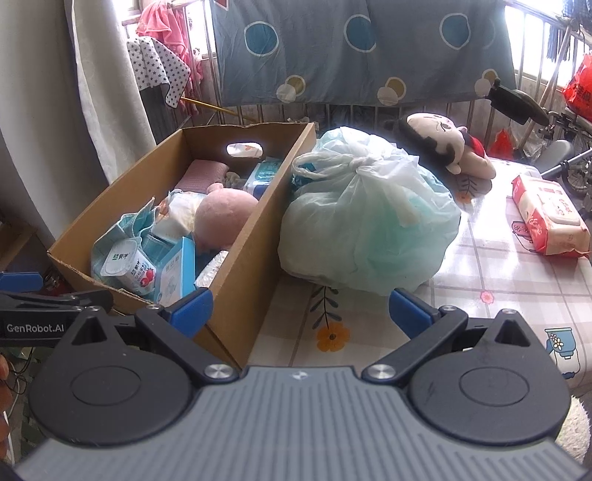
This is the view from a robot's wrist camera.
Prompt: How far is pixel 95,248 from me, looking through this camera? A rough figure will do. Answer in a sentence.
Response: I'd say 0.34 m.

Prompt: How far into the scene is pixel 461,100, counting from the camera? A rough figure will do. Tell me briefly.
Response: Depth: 1.22 m.

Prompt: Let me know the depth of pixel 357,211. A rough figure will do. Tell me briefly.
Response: Somewhere near 0.26 m.

